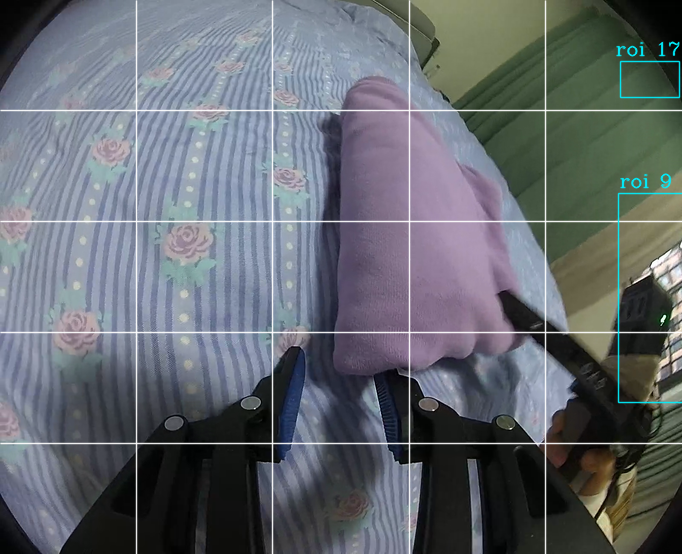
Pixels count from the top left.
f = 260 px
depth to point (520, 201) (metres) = 1.19
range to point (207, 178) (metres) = 0.10
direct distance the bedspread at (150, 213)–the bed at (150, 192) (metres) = 0.01
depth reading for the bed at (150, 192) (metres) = 0.08
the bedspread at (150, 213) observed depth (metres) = 0.08
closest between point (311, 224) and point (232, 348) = point (232, 348)
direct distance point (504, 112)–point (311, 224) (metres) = 1.94
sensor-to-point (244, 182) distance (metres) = 0.11
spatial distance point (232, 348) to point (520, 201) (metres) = 1.65
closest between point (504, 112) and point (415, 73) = point (415, 73)
